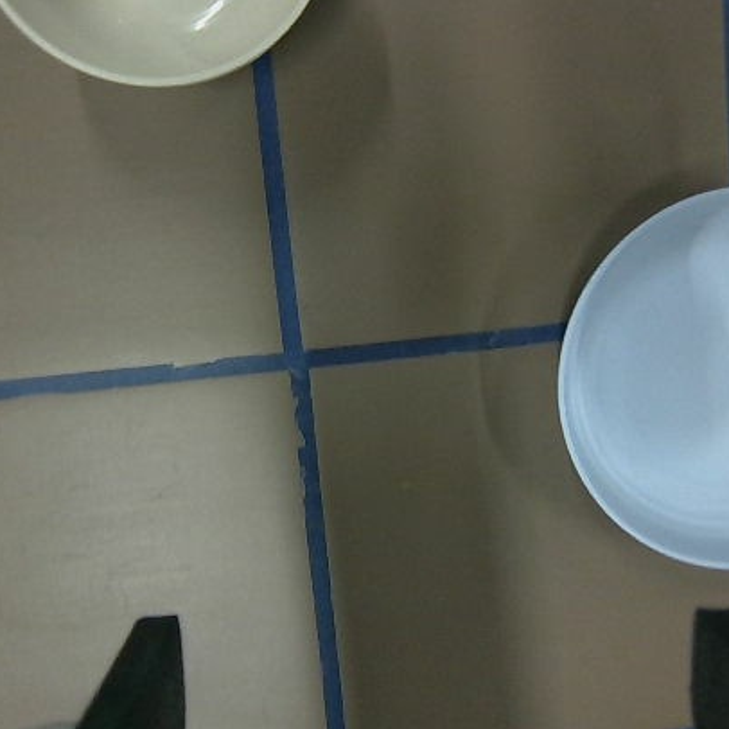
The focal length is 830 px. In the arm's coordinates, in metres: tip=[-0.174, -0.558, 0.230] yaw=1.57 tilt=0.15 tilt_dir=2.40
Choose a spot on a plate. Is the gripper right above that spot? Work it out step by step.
Plate: pixel (672, 318)
Spot straight below the gripper: (343, 438)
Offset right in the image ≈ 0.175 m
Offset up in the image ≈ 0.058 m
Image right, in the arm's axes = (cos(yaw), sin(yaw)) = (cos(1.57), sin(1.57)) = (0.001, 1.000)
Image up, in the arm's axes = (-sin(yaw), cos(yaw)) = (-1.000, 0.001)
Move = offset right × image right + offset up × image up = 0.175 × (0.001, 1.000) + 0.058 × (-1.000, 0.001) = (-0.058, 0.175) m
Goal = tip + move = (-0.174, -0.558) + (-0.058, 0.175) = (-0.232, -0.383) m
Length of the move = √((-0.058)² + 0.175²) = 0.184 m
Lined up (within 0.02 m)? 0.184 ≥ 0.02, so no
